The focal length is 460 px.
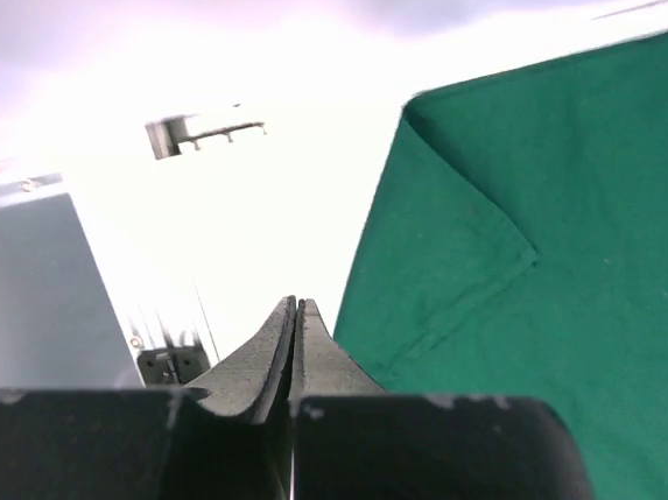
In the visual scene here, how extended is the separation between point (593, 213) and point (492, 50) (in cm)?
11.7

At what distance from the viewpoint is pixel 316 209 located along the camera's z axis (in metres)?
0.331

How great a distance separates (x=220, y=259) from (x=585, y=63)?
0.277 meters

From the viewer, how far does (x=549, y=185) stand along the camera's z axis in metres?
0.287

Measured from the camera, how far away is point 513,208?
29.5 centimetres

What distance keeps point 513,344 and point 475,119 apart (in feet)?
0.511

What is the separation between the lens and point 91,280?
1.313 ft

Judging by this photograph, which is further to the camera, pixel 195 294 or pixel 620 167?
pixel 195 294

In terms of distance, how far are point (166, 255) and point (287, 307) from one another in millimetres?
271

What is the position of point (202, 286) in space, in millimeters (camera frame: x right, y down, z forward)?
(-109, 30, 375)

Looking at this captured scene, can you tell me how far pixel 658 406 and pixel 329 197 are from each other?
10.27 inches

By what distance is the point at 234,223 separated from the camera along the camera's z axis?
350mm

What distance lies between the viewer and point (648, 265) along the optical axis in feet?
0.911

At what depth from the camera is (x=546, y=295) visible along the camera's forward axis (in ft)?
1.005

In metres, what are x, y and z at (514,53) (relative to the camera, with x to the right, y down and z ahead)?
(0.105, -0.115, 0.270)

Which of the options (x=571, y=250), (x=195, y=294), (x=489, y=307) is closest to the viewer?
(x=571, y=250)

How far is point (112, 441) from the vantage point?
0.030m

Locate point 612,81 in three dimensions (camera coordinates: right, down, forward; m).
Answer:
(0.157, -0.095, 0.263)

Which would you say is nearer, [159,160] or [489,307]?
[489,307]

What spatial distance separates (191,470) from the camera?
0.119 ft

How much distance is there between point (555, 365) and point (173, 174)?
31.1 centimetres

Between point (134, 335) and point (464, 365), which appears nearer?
point (464, 365)

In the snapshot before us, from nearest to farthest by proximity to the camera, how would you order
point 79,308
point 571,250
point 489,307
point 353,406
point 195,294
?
point 353,406, point 571,250, point 489,307, point 195,294, point 79,308
